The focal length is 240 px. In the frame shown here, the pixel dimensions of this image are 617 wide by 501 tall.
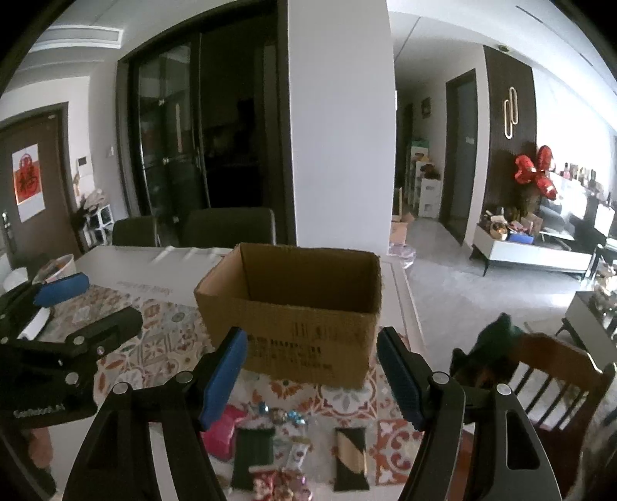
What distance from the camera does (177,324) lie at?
0.435m

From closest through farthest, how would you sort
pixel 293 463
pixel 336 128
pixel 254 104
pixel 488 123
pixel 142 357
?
pixel 293 463 → pixel 142 357 → pixel 336 128 → pixel 254 104 → pixel 488 123

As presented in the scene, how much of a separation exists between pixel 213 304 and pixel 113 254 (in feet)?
2.962

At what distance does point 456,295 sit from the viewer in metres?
1.649

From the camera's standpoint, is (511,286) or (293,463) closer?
(293,463)

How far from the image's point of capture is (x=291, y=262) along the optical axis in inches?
15.30

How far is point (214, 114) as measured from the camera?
4.371 ft

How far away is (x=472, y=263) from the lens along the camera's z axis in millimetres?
2062

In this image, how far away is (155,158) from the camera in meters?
1.498

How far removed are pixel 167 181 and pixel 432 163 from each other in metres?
3.624

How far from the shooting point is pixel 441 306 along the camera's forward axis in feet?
5.086

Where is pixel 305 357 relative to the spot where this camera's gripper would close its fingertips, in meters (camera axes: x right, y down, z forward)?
(-0.010, 0.080, 0.157)

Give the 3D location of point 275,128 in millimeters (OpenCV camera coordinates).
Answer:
(-230, -867, 1313)

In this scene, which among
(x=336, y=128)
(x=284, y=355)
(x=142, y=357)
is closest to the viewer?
(x=284, y=355)

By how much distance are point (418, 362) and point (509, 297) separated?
2.225 meters

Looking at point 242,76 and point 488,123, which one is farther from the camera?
point 488,123

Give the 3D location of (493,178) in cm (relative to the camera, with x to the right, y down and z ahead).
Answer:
(176.6, -85.2, 171.3)

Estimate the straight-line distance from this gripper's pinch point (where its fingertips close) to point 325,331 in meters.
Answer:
0.129

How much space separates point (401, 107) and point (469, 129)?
1.929 meters

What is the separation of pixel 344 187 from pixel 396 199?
26.75 inches

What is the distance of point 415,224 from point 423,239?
21.98 inches

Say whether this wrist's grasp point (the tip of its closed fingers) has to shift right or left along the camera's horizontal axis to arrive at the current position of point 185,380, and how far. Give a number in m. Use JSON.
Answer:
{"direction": "left", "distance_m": 0.049}

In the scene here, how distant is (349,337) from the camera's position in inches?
9.82

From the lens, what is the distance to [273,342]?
0.284m

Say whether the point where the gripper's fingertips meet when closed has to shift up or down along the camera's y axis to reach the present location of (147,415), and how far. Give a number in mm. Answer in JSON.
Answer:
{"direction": "down", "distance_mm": 18}

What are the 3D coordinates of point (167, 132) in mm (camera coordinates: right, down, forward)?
(-1121, -1033, 1383)

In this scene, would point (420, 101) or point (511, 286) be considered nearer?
point (511, 286)
